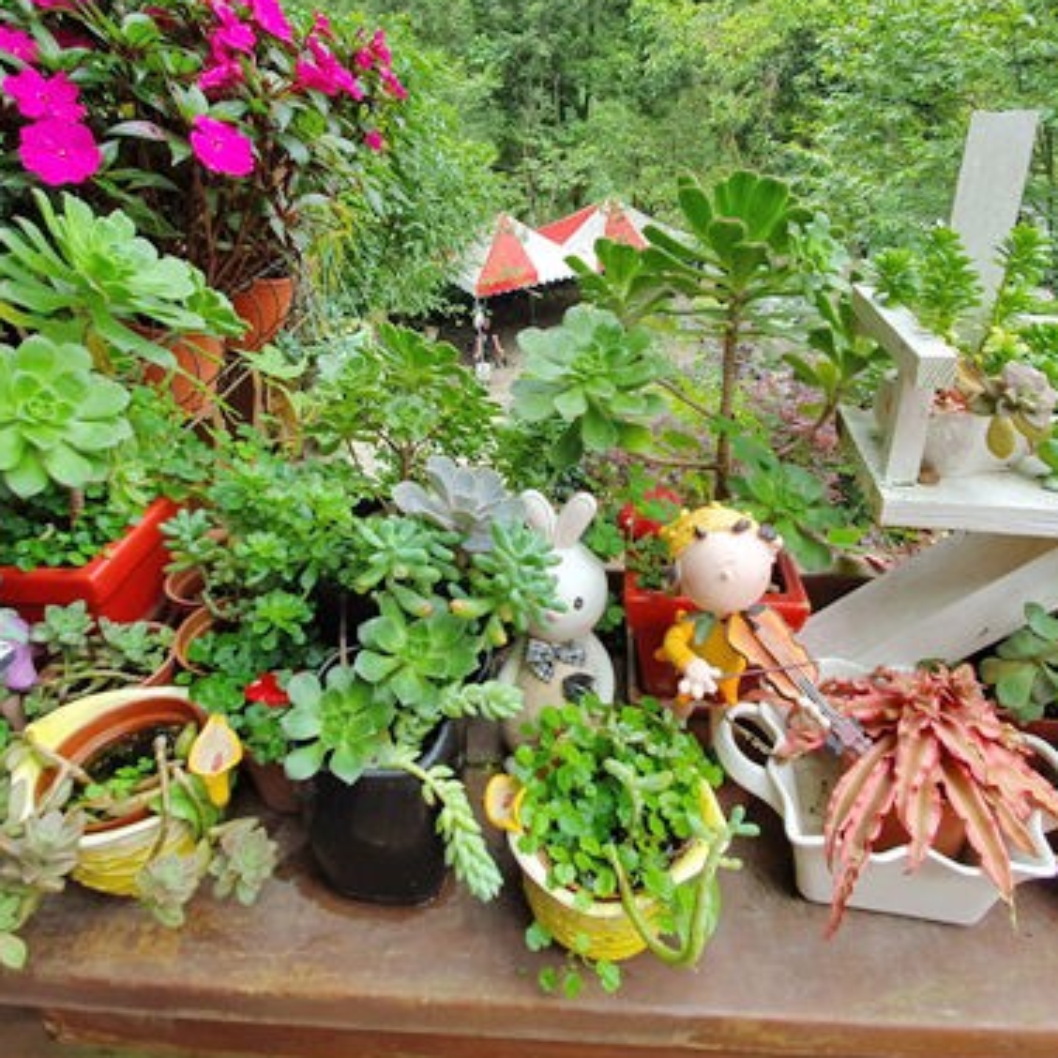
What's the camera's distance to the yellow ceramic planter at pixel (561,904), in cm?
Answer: Around 48.4 cm.
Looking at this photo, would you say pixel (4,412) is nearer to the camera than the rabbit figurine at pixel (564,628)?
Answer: Yes
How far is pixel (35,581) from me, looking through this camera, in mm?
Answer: About 562 mm.
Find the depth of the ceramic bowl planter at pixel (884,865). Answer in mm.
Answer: It's about 532 mm away.
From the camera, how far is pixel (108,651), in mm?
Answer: It's 563 mm away.
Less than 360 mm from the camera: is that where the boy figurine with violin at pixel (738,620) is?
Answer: No
